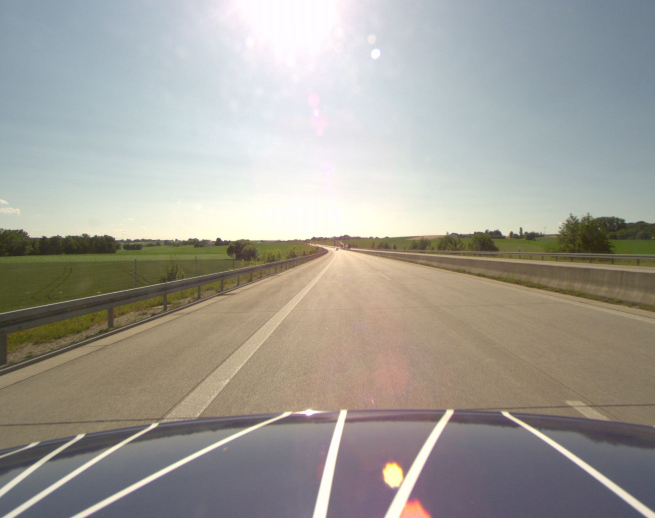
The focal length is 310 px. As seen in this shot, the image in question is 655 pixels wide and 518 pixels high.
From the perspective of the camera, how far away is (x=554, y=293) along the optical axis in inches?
373

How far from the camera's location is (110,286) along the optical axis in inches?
2403

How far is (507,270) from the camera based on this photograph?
13.1 meters

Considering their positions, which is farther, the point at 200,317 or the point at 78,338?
the point at 200,317

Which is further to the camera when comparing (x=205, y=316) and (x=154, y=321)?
(x=205, y=316)

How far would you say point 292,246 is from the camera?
229 feet

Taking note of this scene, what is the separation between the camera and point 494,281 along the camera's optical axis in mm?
13286

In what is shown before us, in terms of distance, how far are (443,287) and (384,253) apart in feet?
135

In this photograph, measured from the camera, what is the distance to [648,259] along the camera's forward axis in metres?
19.0

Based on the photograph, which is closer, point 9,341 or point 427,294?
point 9,341

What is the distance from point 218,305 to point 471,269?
43.0 feet

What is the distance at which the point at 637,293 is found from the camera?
7.10 meters

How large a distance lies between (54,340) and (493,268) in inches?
600

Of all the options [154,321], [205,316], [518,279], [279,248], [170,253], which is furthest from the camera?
[279,248]

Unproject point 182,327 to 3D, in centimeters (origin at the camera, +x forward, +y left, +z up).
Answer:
(744, 329, -155)

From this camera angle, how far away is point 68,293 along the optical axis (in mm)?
52595

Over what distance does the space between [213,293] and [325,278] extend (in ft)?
21.1

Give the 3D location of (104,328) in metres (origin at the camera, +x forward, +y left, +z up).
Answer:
(7.54, 5.08, -1.58)

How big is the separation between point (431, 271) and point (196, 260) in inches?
542

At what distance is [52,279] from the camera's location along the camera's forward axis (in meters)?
74.6

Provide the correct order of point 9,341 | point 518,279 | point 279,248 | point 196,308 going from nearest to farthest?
1. point 9,341
2. point 196,308
3. point 518,279
4. point 279,248

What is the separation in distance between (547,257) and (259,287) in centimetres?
3237

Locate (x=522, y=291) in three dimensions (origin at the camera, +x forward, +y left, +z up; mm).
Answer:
(10437, -6719, -1114)
